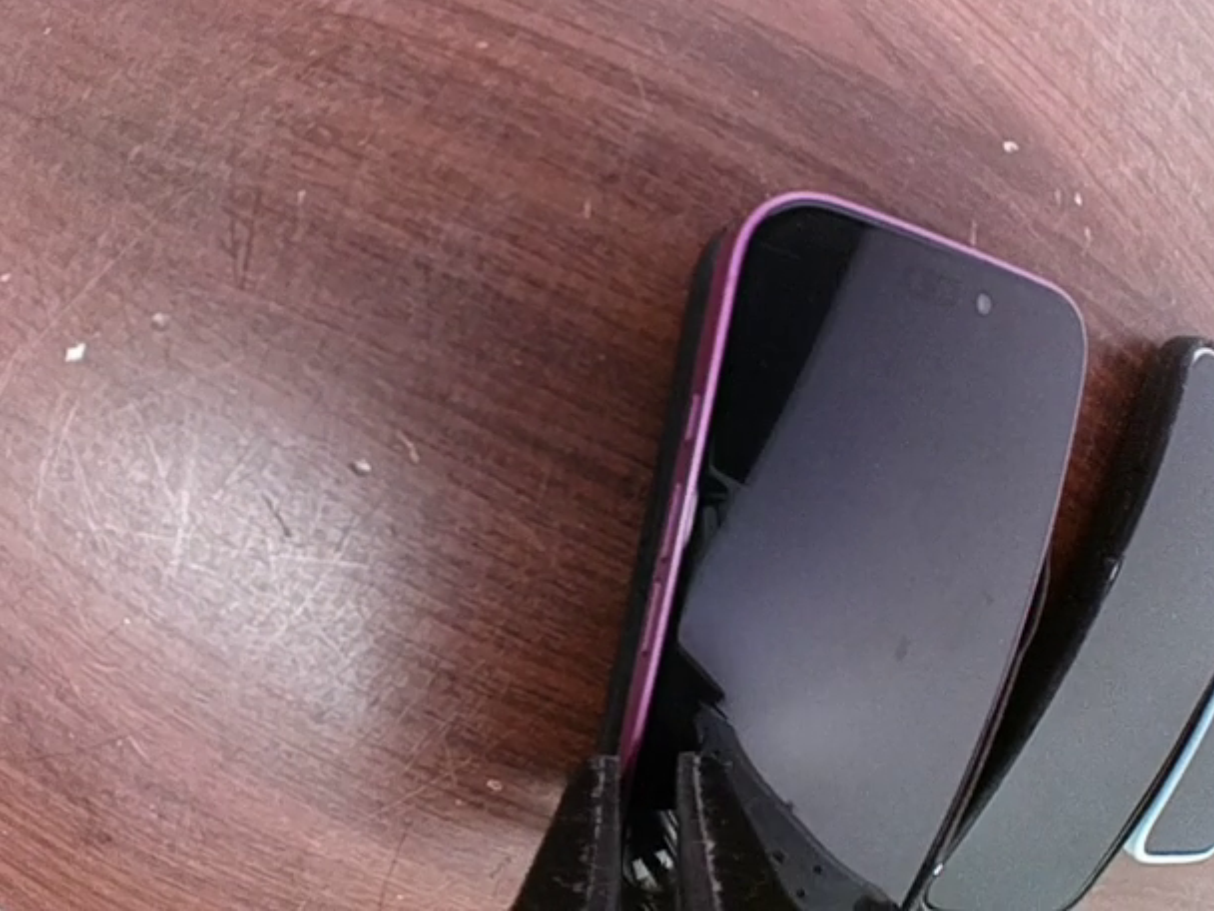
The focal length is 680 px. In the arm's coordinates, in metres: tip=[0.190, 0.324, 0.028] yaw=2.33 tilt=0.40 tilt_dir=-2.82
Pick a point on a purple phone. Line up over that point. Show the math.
Purple phone: pixel (877, 554)
Where the gripper would land: (655, 784)
Error right in the picture ≈ 0.036 m
Error up in the picture ≈ 0.033 m
Picture right, in the arm's axes = (cos(yaw), sin(yaw)) = (cos(2.33), sin(2.33)) = (-0.688, 0.725)
Picture up, in the arm's axes = (-sin(yaw), cos(yaw)) = (-0.725, -0.688)
Move = error right * picture right + error up * picture up = 0.036 * (-0.688, 0.725) + 0.033 * (-0.725, -0.688) = (-0.049, 0.003) m
Target = tip + move = (0.190, 0.324) + (-0.049, 0.003) = (0.141, 0.327) m
Distance to move = sqrt((-0.049)^2 + 0.003^2) = 0.049 m
Lined up before the move (within 0.02 m)? 0.049 >= 0.02, so no
